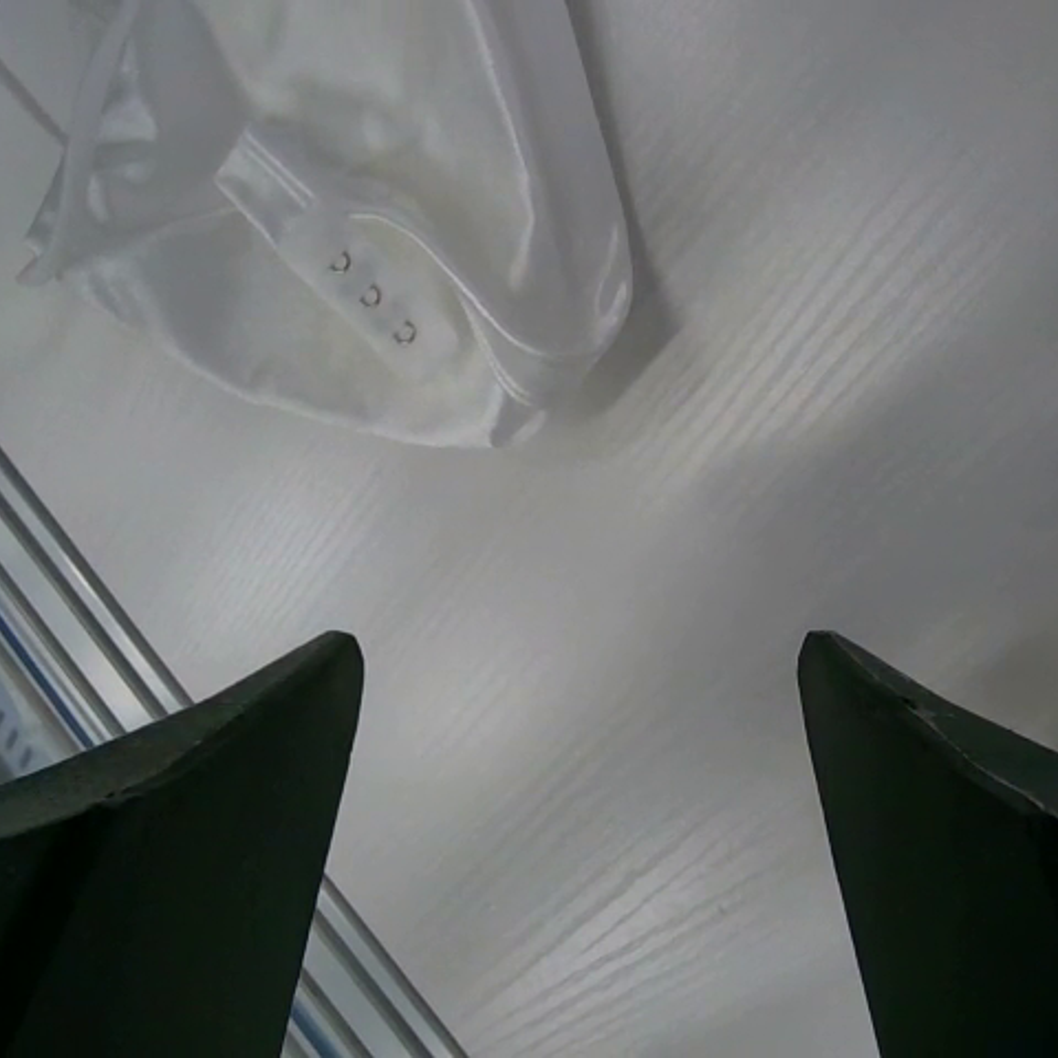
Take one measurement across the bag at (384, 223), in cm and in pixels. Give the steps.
True size ~ 13.8 cm
Edge pixels: (34, 223), (622, 223)
Apparent size = 622 - 34 = 588 px
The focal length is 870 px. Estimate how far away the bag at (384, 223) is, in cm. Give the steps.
Depth = focal length * true size / apparent size = 870 * 13.8 / 588 = 20.4 cm
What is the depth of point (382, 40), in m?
0.193
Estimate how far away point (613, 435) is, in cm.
21.5
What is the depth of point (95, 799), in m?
0.078
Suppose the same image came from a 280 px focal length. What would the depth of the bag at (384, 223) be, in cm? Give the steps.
Depth = focal length * true size / apparent size = 280 * 13.8 / 588 = 6.6 cm
